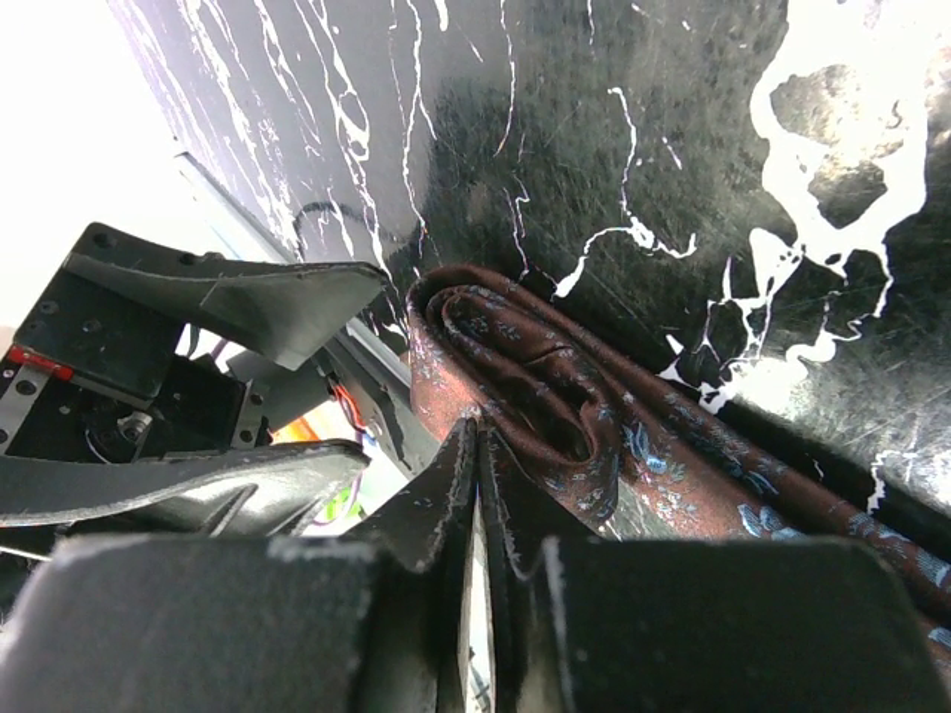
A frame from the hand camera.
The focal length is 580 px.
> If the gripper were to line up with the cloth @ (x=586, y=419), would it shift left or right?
right
